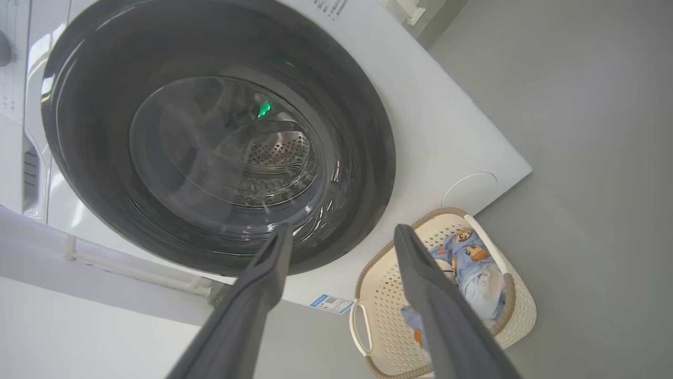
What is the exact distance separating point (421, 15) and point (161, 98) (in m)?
1.105

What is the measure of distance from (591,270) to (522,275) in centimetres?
9.4

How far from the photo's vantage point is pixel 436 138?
0.407m

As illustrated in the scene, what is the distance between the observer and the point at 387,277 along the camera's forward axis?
0.578 m

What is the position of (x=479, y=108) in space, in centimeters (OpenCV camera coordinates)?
(21.8, -15.3, 38.6)

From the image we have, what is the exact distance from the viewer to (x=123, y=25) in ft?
0.787

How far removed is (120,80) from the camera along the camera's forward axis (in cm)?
28.7

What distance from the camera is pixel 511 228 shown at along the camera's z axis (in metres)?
0.489

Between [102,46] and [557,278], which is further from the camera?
[557,278]

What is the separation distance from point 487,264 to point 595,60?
46.6 centimetres

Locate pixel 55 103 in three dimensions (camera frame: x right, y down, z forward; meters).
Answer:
(-0.313, -0.120, 0.276)

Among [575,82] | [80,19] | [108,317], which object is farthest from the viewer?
[108,317]

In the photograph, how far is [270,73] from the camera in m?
0.300

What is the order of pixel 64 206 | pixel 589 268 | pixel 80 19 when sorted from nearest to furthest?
pixel 80 19, pixel 589 268, pixel 64 206

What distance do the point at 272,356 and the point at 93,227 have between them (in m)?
0.802

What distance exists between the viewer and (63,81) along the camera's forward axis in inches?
10.30

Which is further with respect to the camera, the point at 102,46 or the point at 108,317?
the point at 108,317

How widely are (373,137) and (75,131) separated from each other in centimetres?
37.4

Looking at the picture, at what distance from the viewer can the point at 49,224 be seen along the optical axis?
441mm

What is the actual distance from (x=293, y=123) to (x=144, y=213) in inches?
11.47

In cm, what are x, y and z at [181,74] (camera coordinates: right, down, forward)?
(-18.1, -16.0, 30.1)

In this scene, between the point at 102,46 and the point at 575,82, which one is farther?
the point at 575,82

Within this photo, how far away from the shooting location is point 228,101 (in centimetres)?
36.4
